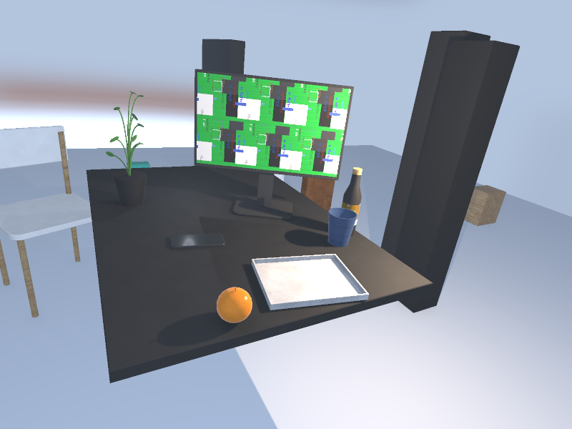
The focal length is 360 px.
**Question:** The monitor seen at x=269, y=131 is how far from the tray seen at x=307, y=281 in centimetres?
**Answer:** ~57cm.

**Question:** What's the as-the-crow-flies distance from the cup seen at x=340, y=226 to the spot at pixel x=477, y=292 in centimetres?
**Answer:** ~183cm.

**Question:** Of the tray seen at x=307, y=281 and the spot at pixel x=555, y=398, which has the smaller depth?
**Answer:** The tray seen at x=307, y=281.

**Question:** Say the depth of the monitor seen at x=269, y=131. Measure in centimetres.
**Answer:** ~127cm.

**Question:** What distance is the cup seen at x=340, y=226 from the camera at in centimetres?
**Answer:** ~112cm.

